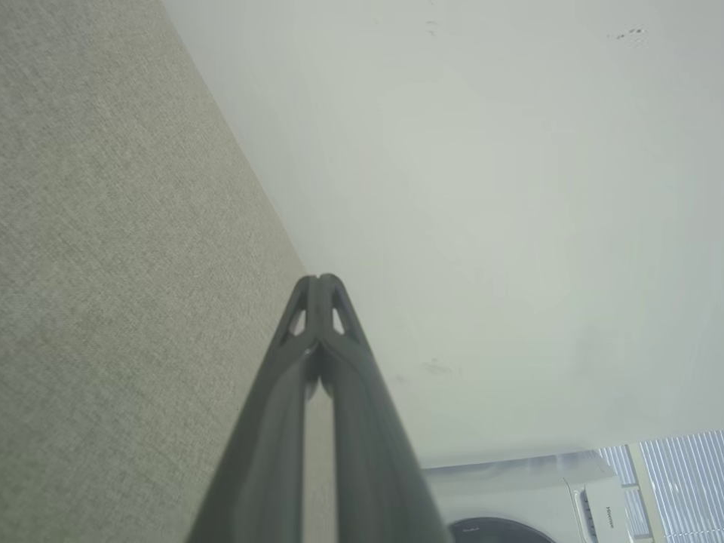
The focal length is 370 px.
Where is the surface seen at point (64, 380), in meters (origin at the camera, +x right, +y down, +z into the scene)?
(-0.121, 0.045, 0.141)

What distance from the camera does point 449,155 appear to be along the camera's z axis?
1.981 feet

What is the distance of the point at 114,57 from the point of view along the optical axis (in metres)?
0.208

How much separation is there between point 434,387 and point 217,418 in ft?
2.732

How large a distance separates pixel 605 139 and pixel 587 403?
2.227ft

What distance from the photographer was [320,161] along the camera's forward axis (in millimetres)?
605

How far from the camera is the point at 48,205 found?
148 millimetres

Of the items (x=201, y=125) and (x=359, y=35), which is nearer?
(x=201, y=125)

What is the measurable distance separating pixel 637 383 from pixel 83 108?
3.723ft

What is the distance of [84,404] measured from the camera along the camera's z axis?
0.482 ft

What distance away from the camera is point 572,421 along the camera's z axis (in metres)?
1.016

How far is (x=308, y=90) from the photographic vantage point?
539 mm

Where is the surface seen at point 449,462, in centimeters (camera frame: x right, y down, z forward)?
(28.2, 61.4, 122.2)

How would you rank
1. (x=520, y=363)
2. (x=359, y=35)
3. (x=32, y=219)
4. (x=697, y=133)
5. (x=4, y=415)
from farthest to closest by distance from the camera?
(x=520, y=363), (x=697, y=133), (x=359, y=35), (x=32, y=219), (x=4, y=415)

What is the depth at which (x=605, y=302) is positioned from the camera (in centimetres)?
80.0

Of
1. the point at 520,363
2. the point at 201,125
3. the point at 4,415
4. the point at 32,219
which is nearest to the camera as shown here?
the point at 4,415

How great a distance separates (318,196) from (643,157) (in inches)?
21.21

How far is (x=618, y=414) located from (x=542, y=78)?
860 mm

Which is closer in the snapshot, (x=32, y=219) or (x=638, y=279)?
(x=32, y=219)

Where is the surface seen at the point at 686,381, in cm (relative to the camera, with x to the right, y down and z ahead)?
(74.3, 25.3, 87.7)

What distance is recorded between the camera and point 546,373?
94.9 centimetres

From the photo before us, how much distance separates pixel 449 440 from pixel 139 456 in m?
1.119

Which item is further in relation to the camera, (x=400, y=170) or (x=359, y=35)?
(x=400, y=170)
